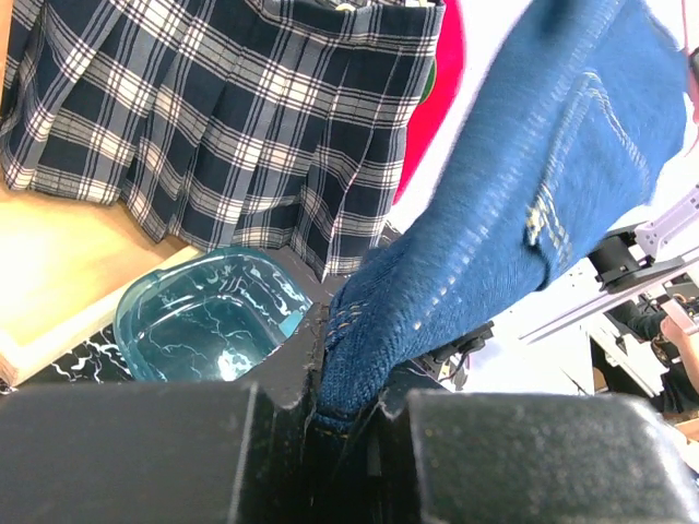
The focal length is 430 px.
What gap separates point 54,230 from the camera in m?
0.519

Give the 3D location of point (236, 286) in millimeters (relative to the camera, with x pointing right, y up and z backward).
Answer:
(-170, -31, -633)

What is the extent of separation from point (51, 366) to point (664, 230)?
83.7 cm

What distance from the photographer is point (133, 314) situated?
488 mm

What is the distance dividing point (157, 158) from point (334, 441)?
19.75 inches

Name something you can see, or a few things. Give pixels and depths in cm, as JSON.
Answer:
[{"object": "denim", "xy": [513, 209], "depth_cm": 13.0}, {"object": "plaid skirt", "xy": [220, 121], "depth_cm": 45.8}]

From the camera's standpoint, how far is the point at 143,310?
1.670 feet

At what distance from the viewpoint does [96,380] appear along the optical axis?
0.463 meters

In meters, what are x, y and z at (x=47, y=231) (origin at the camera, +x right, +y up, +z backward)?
(-0.370, 0.042, -0.514)

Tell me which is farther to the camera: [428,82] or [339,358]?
[428,82]

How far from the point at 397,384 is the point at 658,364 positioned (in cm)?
176.8

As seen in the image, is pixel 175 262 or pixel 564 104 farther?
pixel 175 262

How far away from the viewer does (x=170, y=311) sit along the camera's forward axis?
1.830ft

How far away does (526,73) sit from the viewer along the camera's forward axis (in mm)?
129

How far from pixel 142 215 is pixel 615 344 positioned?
156.0cm

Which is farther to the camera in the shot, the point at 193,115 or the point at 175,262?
the point at 175,262

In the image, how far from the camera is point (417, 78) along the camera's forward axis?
441mm

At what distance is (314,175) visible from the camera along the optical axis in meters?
0.554
